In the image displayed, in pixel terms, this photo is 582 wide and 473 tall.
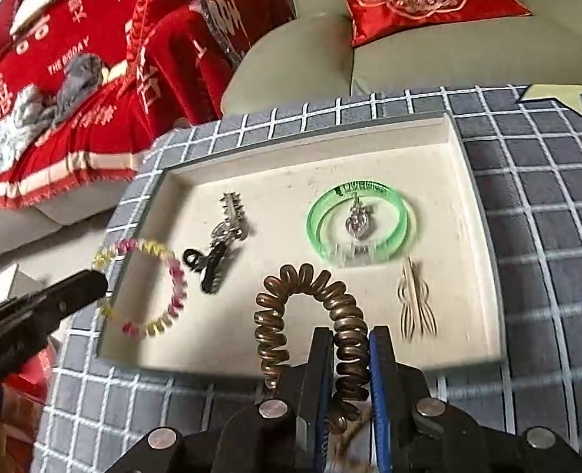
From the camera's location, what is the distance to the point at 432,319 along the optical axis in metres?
0.212

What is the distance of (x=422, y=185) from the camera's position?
27.8 centimetres

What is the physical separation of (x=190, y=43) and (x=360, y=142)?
25.66 inches

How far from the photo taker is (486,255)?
0.197 meters

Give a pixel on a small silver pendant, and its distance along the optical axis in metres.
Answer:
[358,218], 0.272 metres

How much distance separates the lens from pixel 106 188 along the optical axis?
1.124 m

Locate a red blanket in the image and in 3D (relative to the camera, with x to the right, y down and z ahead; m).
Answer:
(81,40), at (-0.977, -0.864, 1.257)

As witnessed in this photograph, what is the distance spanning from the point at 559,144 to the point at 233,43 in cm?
97.2

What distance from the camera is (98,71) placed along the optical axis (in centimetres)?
125.7

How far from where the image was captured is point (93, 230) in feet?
4.830

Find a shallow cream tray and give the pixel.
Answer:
(479, 223)

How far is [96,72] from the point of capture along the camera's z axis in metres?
1.249

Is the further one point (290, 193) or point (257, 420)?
point (290, 193)

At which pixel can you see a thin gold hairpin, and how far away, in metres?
[417,311], 0.218 metres

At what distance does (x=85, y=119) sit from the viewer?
3.353 ft

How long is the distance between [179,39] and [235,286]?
28.12 inches

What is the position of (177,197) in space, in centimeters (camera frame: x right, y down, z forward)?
(-12.6, -4.3, 38.4)

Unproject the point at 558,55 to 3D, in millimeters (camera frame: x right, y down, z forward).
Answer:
(461, -338, 458)

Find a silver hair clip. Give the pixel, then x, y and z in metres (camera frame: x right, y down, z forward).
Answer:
[231, 223], at (-0.052, -0.011, 0.318)

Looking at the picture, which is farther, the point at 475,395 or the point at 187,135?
the point at 187,135

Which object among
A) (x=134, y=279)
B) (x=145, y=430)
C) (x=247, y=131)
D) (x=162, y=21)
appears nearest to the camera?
(x=145, y=430)

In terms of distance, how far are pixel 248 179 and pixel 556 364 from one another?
0.309m

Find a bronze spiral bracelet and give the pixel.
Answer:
(299, 294)
